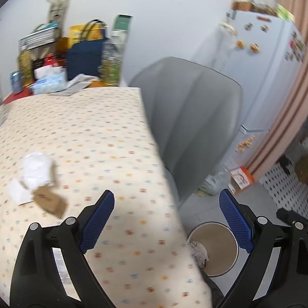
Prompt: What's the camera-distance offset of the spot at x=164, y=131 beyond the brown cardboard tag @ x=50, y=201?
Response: 46.3 cm

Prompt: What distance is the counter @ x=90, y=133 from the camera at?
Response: 30.5 cm

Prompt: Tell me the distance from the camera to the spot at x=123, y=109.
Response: 39.8 cm

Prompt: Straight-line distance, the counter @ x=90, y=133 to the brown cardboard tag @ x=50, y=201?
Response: 18.8 cm

